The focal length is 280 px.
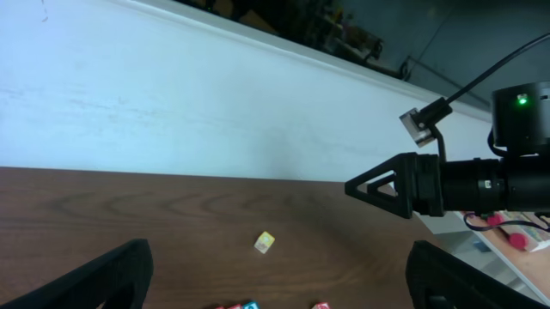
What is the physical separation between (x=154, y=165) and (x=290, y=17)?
2602 millimetres

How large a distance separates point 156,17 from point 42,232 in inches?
16.99

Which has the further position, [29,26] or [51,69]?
[51,69]

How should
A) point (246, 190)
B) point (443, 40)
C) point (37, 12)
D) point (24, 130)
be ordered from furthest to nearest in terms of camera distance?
point (443, 40) → point (246, 190) → point (24, 130) → point (37, 12)

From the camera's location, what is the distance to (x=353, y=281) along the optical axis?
666mm

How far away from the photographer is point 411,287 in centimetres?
9.2

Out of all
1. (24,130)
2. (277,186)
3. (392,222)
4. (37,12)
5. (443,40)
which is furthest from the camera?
(443,40)

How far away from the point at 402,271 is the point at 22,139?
0.946 meters

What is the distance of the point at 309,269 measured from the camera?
0.644 metres

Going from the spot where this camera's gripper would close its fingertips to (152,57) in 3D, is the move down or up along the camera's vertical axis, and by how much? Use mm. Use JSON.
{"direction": "up", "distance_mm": 228}

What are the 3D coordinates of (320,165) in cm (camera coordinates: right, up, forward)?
(14.4, -3.4, 93.5)

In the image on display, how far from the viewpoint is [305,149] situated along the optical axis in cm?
86.2

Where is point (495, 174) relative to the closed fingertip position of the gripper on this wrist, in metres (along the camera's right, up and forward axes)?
(0.221, 0.014, 0.184)

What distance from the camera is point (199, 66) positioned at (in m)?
0.596

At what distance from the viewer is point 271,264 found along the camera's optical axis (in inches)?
24.17

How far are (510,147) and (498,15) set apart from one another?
143.51 inches

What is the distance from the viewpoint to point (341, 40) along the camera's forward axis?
317.3cm

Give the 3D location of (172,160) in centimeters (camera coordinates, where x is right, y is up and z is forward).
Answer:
(-26.8, -1.5, 70.8)

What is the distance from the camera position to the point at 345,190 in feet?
1.097

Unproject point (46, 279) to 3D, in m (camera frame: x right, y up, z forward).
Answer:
(-0.357, -0.193, 0.427)

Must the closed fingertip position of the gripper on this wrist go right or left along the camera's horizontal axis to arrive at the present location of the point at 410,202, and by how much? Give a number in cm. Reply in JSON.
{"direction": "right", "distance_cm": 13.4}

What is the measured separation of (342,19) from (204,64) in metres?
2.885

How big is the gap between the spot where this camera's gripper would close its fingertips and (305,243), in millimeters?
641

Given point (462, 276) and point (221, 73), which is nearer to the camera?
point (462, 276)

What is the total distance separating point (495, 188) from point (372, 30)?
3420 mm

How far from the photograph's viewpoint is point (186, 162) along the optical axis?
727 mm

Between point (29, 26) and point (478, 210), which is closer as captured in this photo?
point (478, 210)
